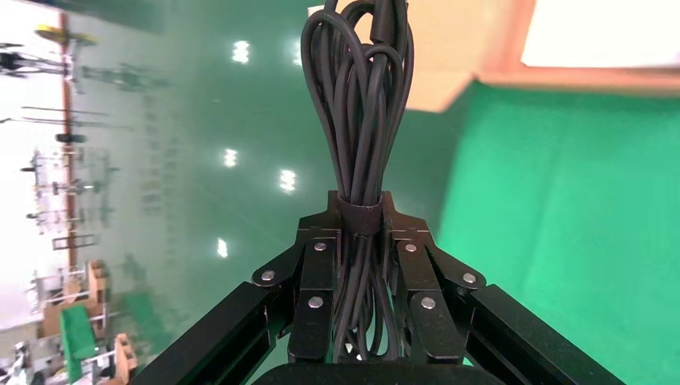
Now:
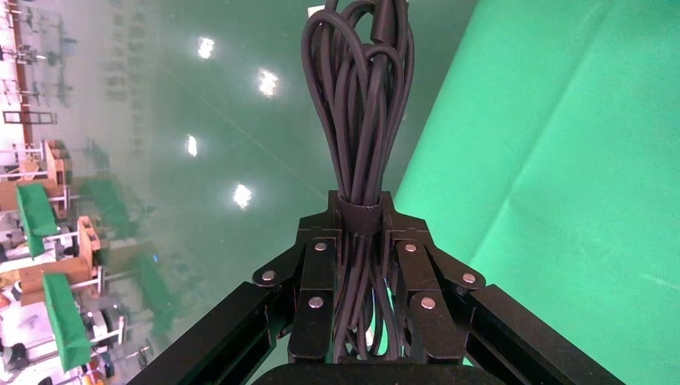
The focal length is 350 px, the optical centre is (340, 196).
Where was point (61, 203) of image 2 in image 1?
[100, 322]
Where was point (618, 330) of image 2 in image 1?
out of view
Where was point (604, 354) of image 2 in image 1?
out of view
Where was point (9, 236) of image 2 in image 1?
[51, 360]
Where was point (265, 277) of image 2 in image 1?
on the gripper
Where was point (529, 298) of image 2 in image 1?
out of view
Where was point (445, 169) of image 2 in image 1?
hidden
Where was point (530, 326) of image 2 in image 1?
on the gripper
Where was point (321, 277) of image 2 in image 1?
on the gripper
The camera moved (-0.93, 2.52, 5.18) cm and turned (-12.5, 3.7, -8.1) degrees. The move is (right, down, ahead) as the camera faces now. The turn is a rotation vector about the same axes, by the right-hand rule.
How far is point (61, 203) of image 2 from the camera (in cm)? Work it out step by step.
Match in image 1: (100, 322)
Lens distortion: small
Corrected for the turn = (100, 322) rotated by (12.5, -3.7, 8.1) degrees = (66, 209)
Shift in y = 209 - 203 = 6 px, too small to triangulate
Depth: about 190.6 cm
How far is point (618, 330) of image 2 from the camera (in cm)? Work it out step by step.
Match in image 1: out of view, so can't triangulate
Depth: about 30.8 cm
